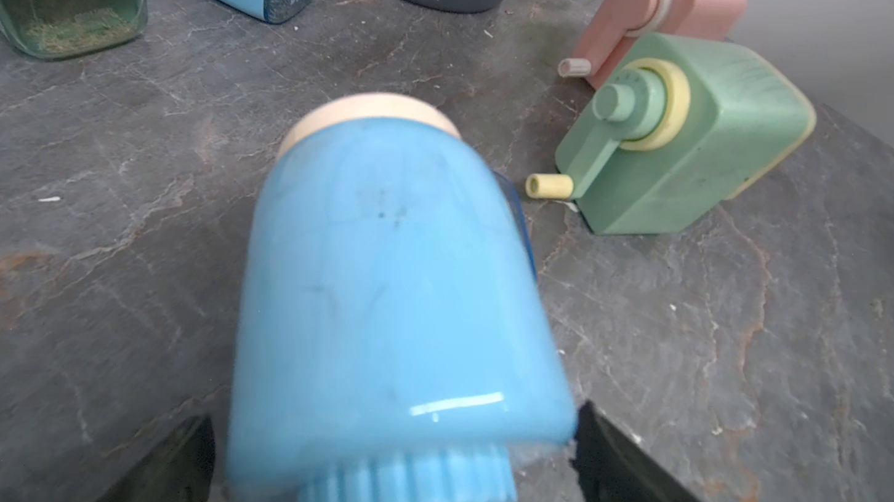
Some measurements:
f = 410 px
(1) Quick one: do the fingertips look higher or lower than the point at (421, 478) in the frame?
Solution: Higher
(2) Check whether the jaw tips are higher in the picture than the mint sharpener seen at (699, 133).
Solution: No
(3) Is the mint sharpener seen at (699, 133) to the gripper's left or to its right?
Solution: Right
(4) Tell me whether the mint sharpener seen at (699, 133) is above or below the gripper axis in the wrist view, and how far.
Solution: Up: 3.9 cm
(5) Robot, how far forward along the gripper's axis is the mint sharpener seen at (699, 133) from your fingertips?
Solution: 8.6 cm
